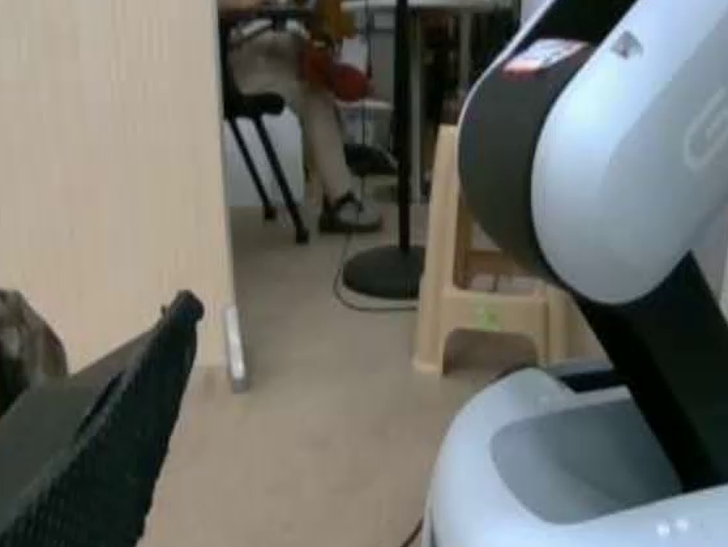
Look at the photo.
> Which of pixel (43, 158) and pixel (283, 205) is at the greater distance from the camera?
In this photo, of pixel (43, 158) and pixel (283, 205), the more distant one is pixel (283, 205).
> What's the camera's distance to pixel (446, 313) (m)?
Measured from the camera, pixel (446, 313) is 1.36 m away.
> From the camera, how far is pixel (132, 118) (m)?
Pixel (132, 118) has a depth from the camera of 1.34 m.
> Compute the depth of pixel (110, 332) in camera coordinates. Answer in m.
The camera is separated from pixel (110, 332) by 1.40 m.
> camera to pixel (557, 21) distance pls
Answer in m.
Pixel (557, 21) lies at roughly 0.57 m from the camera.
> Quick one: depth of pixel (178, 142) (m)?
In camera coordinates, pixel (178, 142) has a depth of 1.37 m.
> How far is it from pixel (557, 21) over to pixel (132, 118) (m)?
Between pixel (557, 21) and pixel (132, 118), the distance is 1.00 m.
